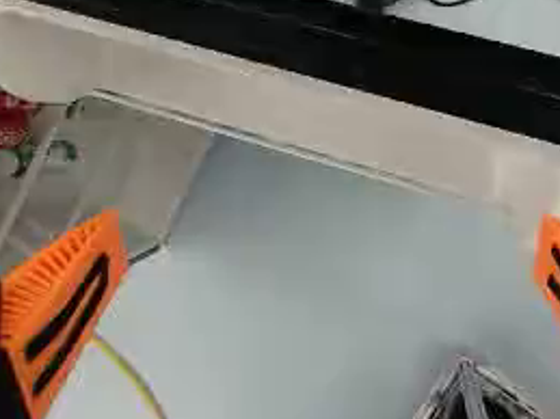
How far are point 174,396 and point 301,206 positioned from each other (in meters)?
0.479

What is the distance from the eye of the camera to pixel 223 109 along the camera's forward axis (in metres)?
0.421

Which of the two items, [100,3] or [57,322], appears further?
[100,3]

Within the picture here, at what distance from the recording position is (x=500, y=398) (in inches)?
38.01

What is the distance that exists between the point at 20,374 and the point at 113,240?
56 mm

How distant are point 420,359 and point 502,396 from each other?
164 mm

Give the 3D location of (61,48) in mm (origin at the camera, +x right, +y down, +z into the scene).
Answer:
(-159, -118, 379)

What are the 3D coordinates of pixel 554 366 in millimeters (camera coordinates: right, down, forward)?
(531, 299, 1016)

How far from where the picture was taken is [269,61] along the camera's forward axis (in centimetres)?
25.4

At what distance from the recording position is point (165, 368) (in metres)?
1.182

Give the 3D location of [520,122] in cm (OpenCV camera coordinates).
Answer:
(11.0, -3.9, 22.4)

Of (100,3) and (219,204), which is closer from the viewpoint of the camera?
(100,3)

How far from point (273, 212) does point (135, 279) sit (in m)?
0.330

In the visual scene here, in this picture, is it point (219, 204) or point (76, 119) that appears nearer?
point (76, 119)

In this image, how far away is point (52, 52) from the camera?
14.75 inches

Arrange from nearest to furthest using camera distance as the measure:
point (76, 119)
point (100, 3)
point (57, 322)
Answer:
point (57, 322), point (100, 3), point (76, 119)

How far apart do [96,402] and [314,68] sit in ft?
3.804

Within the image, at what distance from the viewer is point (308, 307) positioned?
1104mm

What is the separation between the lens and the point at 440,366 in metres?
1.062

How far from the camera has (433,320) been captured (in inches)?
41.54

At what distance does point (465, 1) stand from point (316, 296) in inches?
26.37

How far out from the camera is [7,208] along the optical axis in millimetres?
746

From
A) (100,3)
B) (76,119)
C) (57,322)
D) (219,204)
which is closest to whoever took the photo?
(57,322)
